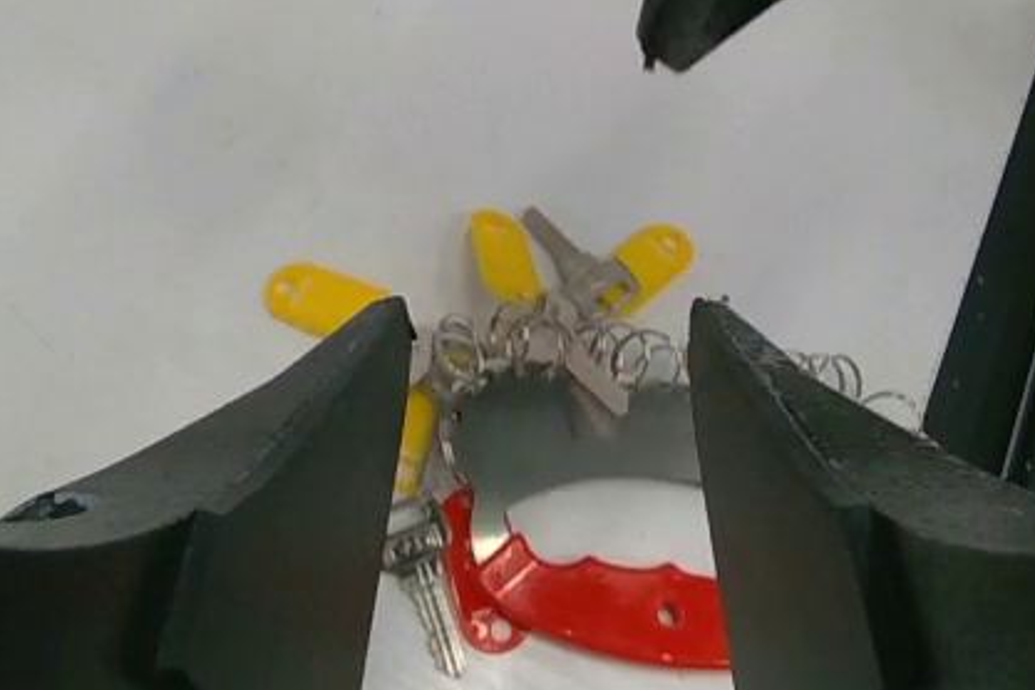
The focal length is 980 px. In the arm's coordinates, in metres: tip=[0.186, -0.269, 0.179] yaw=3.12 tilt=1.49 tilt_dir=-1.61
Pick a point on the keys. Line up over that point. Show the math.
Keys: pixel (505, 259)
Going straight down, the gripper lands at: (487, 581)
Error right in the picture ~ 0.003 m
Error up in the picture ~ 0.107 m
Picture right, in the arm's axes = (cos(yaw), sin(yaw)) = (cos(3.12), sin(3.12)) = (-1.000, 0.022)
Picture up, in the arm's axes = (-sin(yaw), cos(yaw)) = (-0.022, -1.000)
Move = error right * picture right + error up * picture up = 0.003 * (-1.000, 0.022) + 0.107 * (-0.022, -1.000) = (-0.005, -0.107) m
New position = tip + move = (0.186, -0.269) + (-0.005, -0.107) = (0.181, -0.376) m
Distance to move = sqrt((-0.005)**2 + (-0.107)**2) = 0.107 m
Lined up to begin with (within 0.02 m)? 0.107 >= 0.02, so no
